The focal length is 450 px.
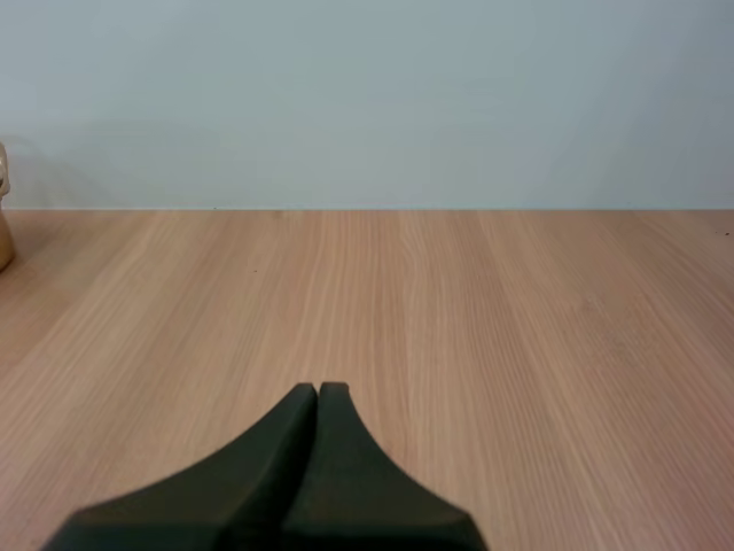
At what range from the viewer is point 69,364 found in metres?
0.300

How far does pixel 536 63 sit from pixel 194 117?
0.327m

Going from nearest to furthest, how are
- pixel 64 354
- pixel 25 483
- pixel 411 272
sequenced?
pixel 25 483
pixel 64 354
pixel 411 272

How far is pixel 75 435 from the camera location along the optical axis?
0.255 metres

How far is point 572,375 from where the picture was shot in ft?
0.945

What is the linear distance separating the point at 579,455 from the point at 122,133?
48.4cm

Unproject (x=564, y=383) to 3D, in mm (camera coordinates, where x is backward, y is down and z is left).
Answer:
(-283, 66, -125)

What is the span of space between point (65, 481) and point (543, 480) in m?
0.251

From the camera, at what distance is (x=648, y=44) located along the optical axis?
1.270ft

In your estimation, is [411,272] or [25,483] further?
[411,272]

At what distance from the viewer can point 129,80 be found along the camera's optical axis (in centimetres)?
41.4

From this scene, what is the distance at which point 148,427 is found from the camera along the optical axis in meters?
0.259

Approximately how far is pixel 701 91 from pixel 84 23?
56.1 centimetres

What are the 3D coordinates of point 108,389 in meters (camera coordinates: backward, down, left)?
(-0.282, 0.070, 0.167)

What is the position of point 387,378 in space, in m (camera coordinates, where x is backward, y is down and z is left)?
(-0.289, 0.064, -0.011)

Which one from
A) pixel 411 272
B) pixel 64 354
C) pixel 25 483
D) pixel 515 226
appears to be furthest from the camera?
pixel 515 226

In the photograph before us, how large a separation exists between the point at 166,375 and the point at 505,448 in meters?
0.216

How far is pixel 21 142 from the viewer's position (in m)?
0.453

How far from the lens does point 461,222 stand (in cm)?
46.0

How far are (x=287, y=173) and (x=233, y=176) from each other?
58 millimetres

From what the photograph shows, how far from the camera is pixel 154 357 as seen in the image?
12.04 inches

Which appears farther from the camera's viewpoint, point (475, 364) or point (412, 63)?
point (412, 63)

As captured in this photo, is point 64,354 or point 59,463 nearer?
point 59,463
